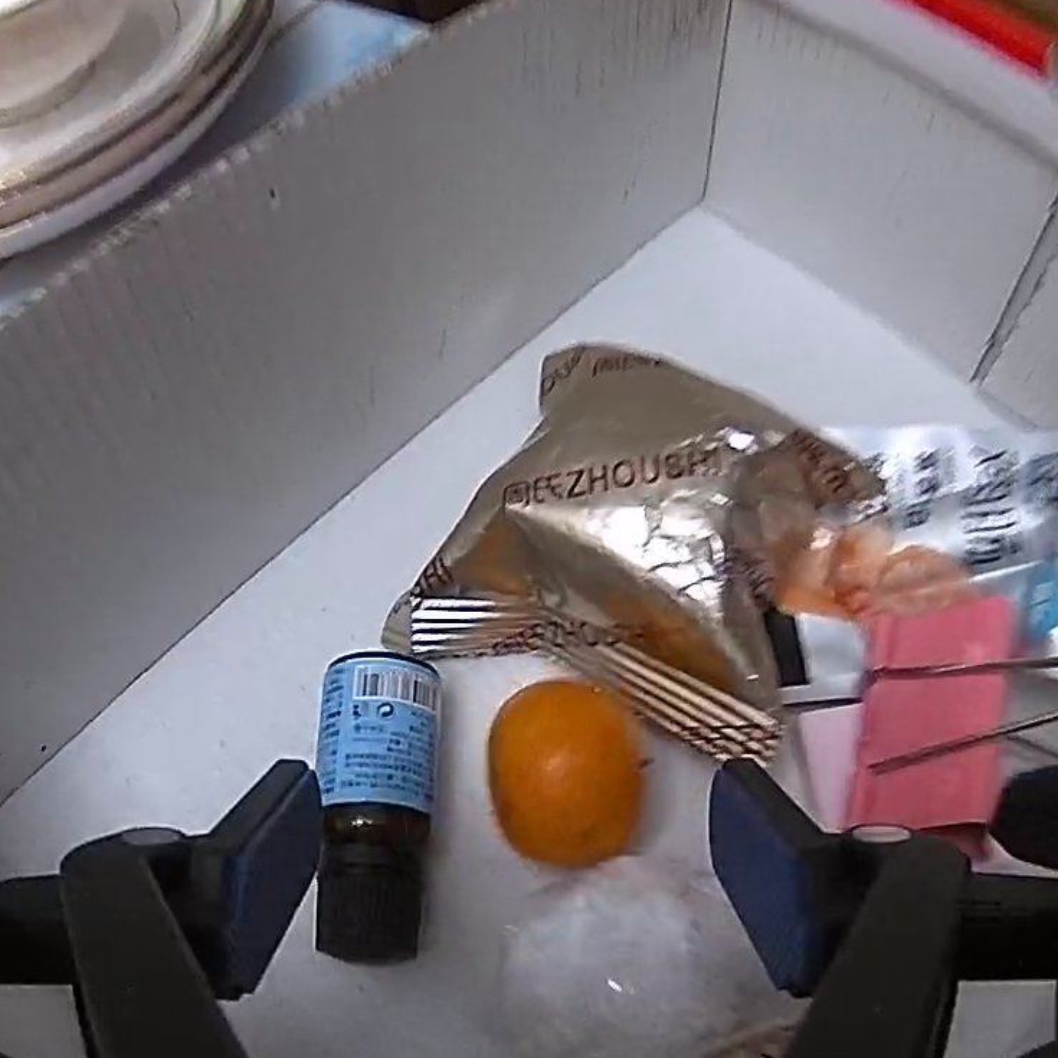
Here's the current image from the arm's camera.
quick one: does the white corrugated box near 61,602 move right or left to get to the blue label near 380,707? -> right
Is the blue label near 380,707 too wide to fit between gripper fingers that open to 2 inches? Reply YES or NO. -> NO
